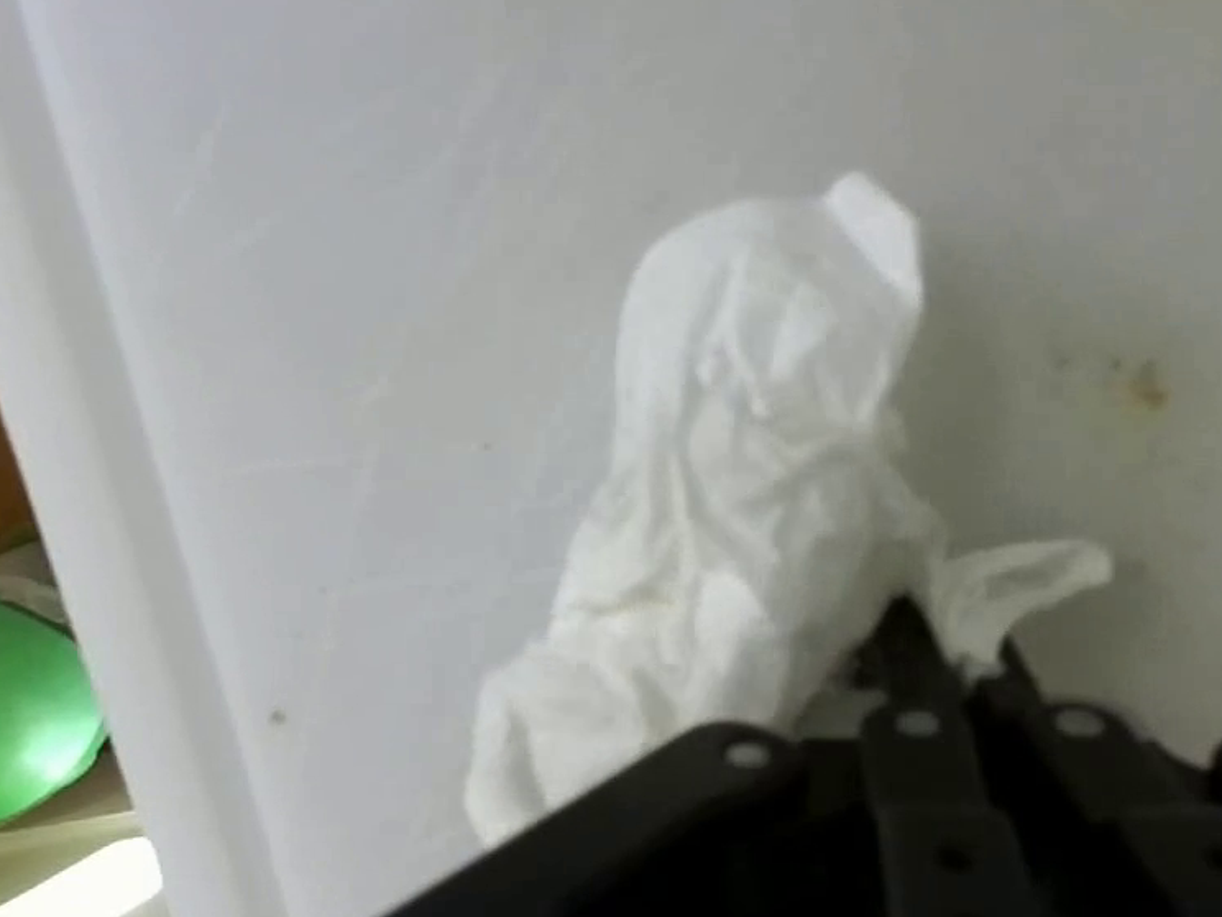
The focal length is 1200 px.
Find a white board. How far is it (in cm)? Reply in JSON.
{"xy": [299, 364], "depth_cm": 16.7}
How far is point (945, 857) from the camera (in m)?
0.10
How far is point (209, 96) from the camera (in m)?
0.15
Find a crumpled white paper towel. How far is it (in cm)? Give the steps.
Pixel: (743, 495)
Edge pixels: (640, 263), (800, 717)
Size in the image = √((800 - 640)² + (717 - 263)²) = 481 px
True size ≈ 6.1 cm
Depth = focal length × true size / size in the image = 1200 × 6.1 / 481 = 15.2 cm
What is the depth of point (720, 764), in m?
0.12
